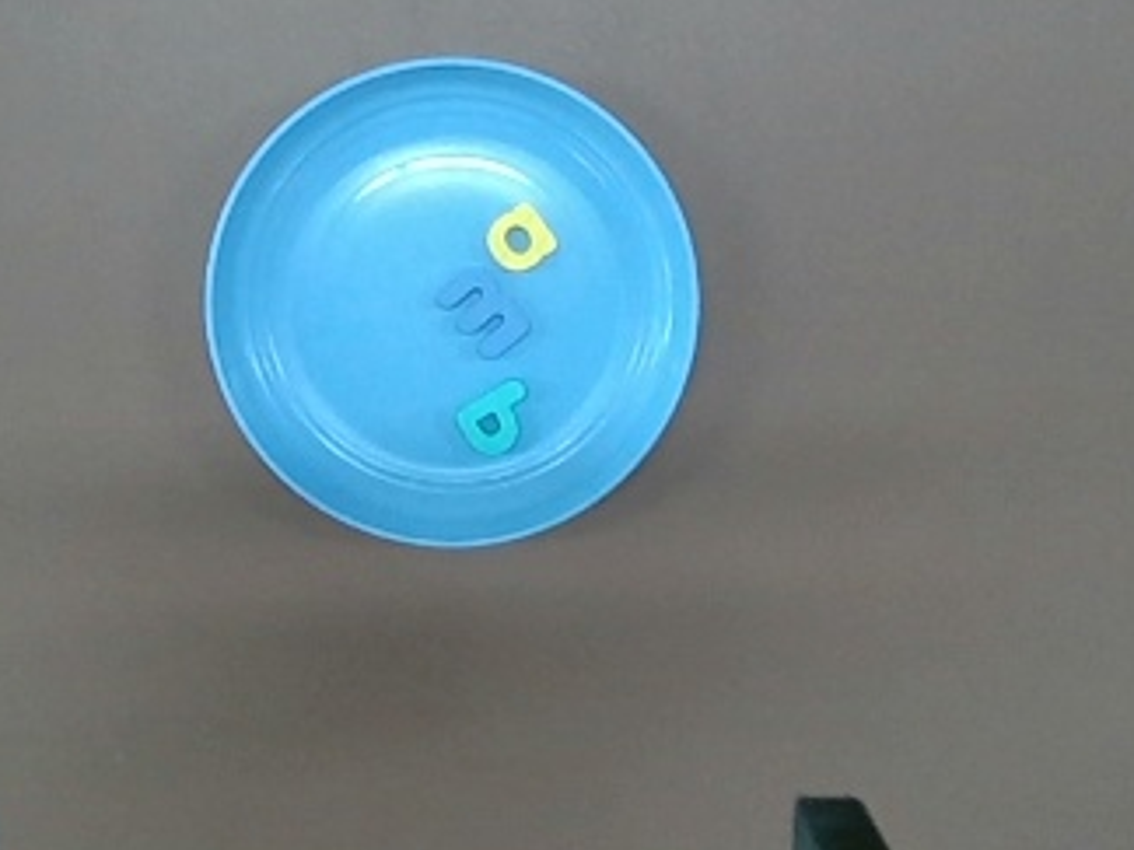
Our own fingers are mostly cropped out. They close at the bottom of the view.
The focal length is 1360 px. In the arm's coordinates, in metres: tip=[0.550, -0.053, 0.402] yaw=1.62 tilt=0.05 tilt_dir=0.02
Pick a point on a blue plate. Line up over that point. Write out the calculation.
Blue plate: pixel (453, 267)
Where the gripper would land: (460, 332)
Gap right in the image ≈ -0.003 m
Gap up in the image ≈ 0.027 m
Image right, in the arm's axes = (cos(yaw), sin(yaw)) = (cos(1.62), sin(1.62)) = (-0.049, 0.999)
Image up, in the arm's axes = (-sin(yaw), cos(yaw)) = (-0.999, -0.049)
Move = gap right × image right + gap up × image up = -0.003 × (-0.049, 0.999) + 0.027 × (-0.999, -0.049) = (-0.027, -0.004) m
New position = tip + move = (0.550, -0.053) + (-0.027, -0.004) = (0.523, -0.057) m
Distance to move = √((-0.027)² + (-0.004)²) = 0.027 m
Lined up before the move (within 0.02 m)? 0.027 ≥ 0.02, so no
